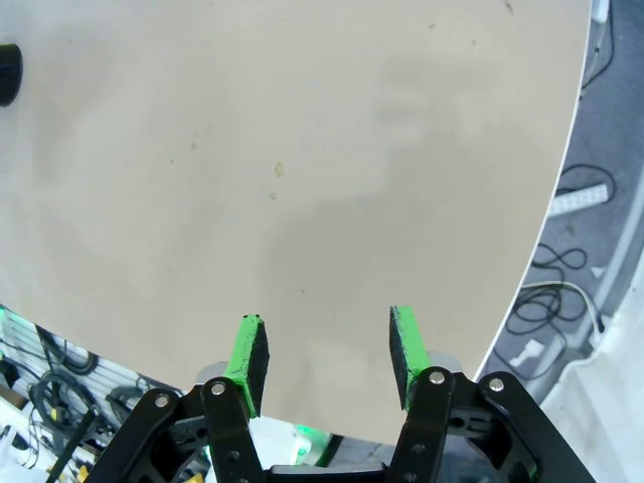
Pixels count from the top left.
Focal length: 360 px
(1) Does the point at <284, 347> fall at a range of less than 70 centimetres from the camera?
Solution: Yes.
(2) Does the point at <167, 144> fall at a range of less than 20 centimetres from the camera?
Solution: No.
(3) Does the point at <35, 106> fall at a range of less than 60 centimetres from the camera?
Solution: Yes.
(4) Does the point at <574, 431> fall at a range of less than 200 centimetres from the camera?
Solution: Yes.
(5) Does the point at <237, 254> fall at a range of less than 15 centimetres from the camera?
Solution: No.
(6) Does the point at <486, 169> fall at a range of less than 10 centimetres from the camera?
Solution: No.
